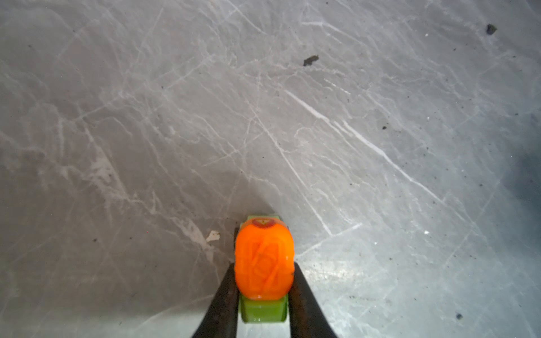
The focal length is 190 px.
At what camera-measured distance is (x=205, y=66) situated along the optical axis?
0.111 metres

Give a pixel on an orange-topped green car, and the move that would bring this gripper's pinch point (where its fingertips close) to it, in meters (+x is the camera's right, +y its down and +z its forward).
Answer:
[263,254], offset (0.001, -0.017, -0.018)

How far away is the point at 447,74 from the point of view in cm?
12.7

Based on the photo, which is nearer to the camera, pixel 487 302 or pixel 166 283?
pixel 166 283

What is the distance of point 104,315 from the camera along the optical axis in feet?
0.338

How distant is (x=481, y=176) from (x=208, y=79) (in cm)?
19.0

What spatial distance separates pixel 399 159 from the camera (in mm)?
123

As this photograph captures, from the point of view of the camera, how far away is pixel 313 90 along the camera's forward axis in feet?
0.385

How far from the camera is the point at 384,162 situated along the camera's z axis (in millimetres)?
122

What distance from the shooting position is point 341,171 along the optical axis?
0.389 feet

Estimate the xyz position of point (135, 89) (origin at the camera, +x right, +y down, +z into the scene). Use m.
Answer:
(-0.072, -0.040, 0.107)

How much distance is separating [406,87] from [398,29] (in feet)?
0.118

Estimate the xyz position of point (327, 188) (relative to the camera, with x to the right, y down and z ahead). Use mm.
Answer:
(40, 13, 117)

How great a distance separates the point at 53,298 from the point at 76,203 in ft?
0.159

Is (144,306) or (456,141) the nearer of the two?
(144,306)

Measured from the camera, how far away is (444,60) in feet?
0.418

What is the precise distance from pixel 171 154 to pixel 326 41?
115mm
